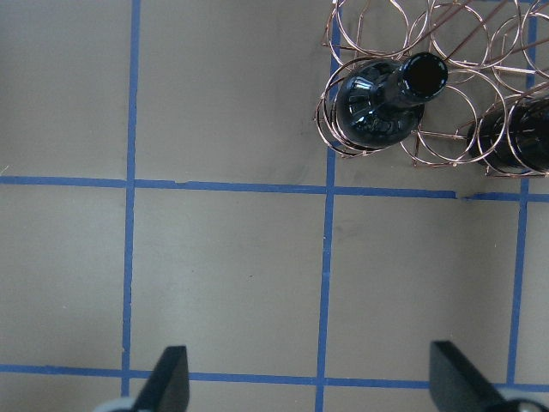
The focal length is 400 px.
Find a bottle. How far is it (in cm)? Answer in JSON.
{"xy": [382, 96], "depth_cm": 28.6}
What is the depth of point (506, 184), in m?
0.485
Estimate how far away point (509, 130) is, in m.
0.375
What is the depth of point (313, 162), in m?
0.485
